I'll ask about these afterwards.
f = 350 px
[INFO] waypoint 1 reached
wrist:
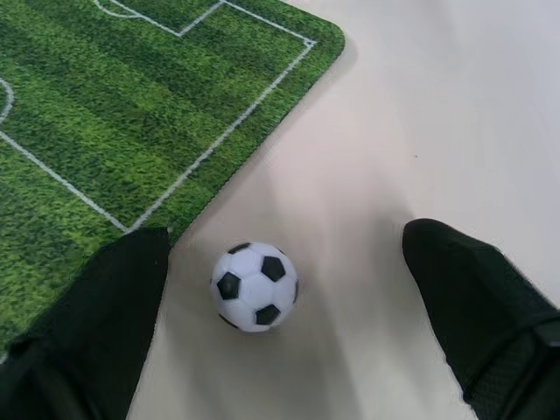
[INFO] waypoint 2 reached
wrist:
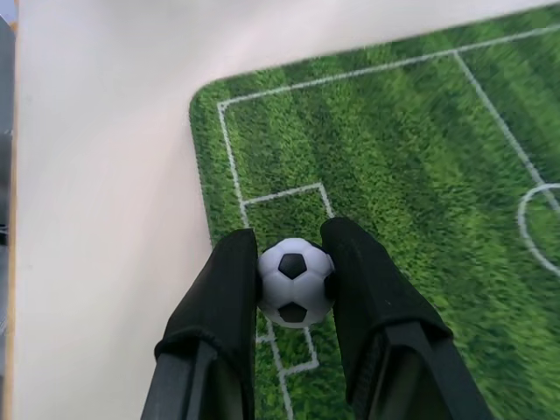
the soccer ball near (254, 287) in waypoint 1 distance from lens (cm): 8
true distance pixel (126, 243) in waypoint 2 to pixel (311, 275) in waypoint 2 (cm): 8
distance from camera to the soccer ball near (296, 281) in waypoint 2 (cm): 8
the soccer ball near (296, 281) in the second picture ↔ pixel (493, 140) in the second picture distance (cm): 11
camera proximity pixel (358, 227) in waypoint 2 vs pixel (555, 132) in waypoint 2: pixel (358, 227) in waypoint 2
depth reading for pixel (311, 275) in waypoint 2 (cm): 8
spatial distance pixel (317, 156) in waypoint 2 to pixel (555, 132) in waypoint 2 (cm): 10
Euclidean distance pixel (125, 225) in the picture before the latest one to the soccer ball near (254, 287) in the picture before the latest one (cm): 4
